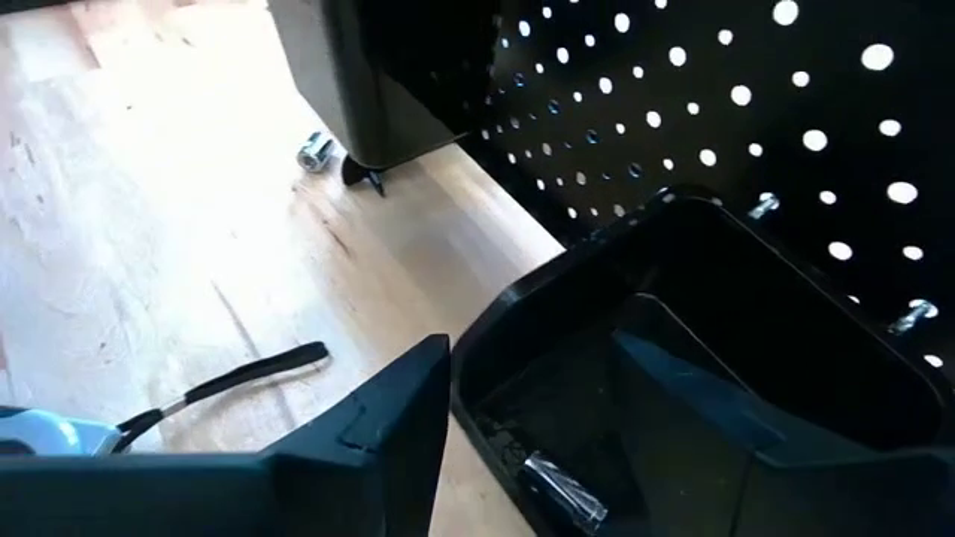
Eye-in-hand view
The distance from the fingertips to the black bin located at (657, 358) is 2.9 centimeters.
